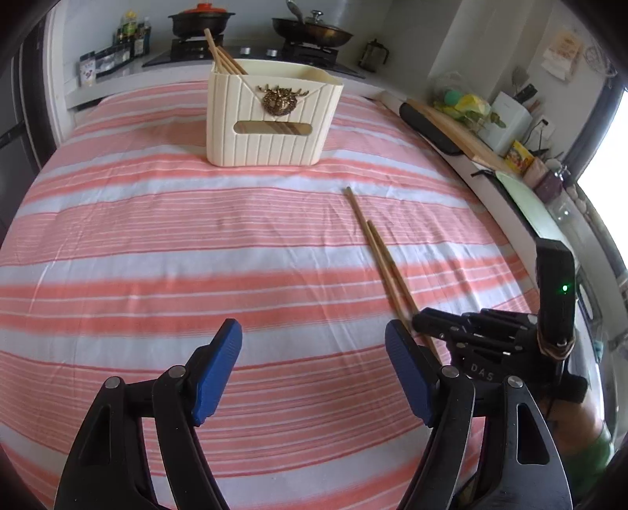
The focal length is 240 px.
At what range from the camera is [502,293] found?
28.5 cm

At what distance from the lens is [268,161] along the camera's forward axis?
0.971ft

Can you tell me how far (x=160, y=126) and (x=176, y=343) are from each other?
0.36 metres

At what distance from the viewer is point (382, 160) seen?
388 mm

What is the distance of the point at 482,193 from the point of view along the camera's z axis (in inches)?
16.09

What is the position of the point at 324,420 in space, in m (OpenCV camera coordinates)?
(0.009, 0.118, 0.150)

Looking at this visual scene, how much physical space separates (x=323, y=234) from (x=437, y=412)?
0.698ft

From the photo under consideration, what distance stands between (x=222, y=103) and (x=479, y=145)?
656 millimetres

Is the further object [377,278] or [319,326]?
[377,278]

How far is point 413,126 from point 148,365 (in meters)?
0.73

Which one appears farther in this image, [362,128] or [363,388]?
[362,128]

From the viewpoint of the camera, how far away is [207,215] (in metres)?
0.23

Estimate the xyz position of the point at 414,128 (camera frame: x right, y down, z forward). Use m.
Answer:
(0.284, -0.364, 0.556)

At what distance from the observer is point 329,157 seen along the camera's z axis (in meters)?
0.35

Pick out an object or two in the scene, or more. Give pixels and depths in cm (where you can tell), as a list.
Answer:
- striped cloth (196, 235): 21.5 cm
- gold emblem (279, 100): 22.6 cm
- cream ribbed holder (271, 118): 24.5 cm
- bright window (607, 153)
- stove (251, 53)

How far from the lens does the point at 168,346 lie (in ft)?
0.50

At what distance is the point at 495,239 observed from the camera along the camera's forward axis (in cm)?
36.0

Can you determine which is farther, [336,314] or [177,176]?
[177,176]
